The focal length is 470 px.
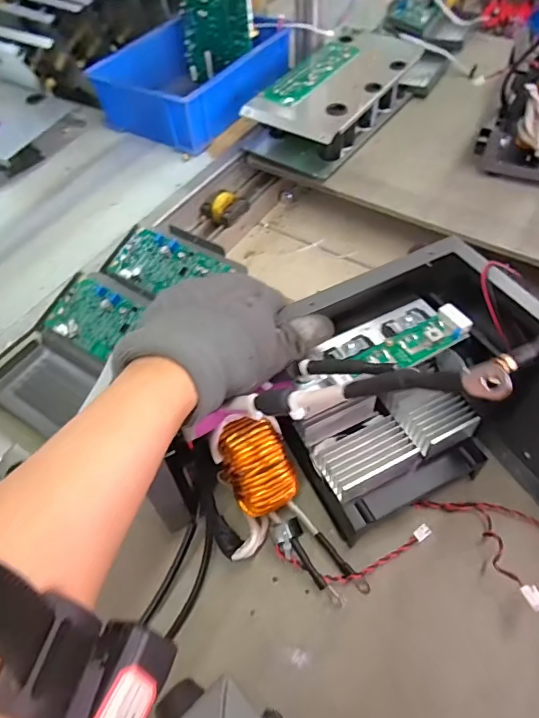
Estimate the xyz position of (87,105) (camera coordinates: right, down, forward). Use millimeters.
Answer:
(-315, -441, 814)

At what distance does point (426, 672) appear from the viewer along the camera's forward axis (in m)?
0.326

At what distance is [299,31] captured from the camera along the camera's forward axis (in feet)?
2.598

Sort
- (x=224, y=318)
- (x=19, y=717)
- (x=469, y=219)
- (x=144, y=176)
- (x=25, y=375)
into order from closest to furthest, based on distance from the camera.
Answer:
(x=19, y=717) < (x=224, y=318) < (x=25, y=375) < (x=469, y=219) < (x=144, y=176)

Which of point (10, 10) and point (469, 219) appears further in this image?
point (10, 10)

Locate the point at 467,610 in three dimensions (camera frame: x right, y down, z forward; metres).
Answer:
(0.146, 0.186, 0.346)

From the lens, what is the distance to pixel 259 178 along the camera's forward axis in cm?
74.6

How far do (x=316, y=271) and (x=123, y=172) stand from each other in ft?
1.061

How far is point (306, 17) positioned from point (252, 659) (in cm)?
88.5

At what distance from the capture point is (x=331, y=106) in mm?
661

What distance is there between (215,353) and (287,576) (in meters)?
0.210

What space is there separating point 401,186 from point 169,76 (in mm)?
453

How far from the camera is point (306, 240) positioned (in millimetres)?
710

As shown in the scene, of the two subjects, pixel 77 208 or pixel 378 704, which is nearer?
pixel 378 704

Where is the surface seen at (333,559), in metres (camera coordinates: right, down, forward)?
(0.050, 0.156, 0.364)

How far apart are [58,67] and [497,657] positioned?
94.1cm

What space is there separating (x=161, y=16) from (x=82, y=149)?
0.303 m

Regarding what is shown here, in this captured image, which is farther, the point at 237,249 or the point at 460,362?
the point at 237,249

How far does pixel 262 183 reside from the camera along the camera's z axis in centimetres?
74.8

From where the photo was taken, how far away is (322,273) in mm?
665

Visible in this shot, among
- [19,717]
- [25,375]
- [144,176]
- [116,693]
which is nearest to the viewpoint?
[19,717]

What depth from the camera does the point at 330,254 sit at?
689 mm

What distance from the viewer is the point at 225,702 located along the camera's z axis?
199 millimetres
